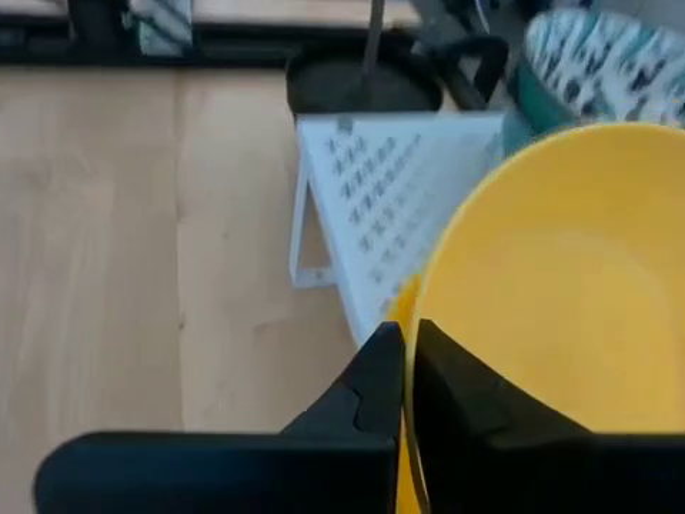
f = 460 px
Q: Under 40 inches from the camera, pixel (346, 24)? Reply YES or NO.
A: YES.
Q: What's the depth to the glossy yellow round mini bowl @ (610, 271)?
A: 5.6 inches, roughly.
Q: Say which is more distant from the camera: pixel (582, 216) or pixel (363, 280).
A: The more distant is pixel (363, 280).
